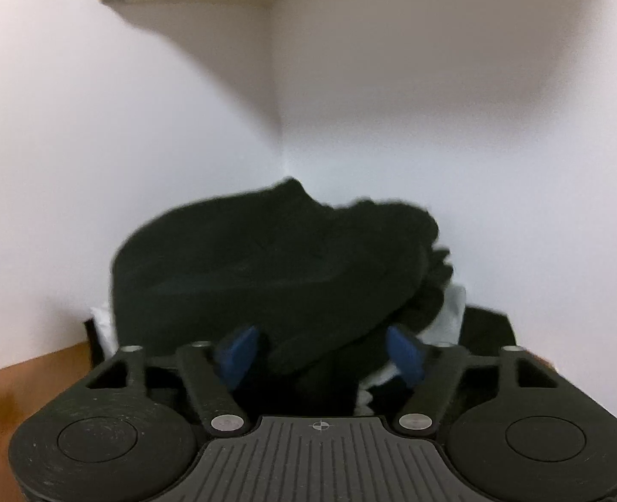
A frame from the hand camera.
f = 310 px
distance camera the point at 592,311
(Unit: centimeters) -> 18.4 cm
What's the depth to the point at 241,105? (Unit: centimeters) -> 41.2 cm
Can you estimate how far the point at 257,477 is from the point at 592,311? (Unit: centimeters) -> 28.0 cm
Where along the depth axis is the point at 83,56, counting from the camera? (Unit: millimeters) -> 249 mm
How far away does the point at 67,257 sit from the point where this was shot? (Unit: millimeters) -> 312 mm
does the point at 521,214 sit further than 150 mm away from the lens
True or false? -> true
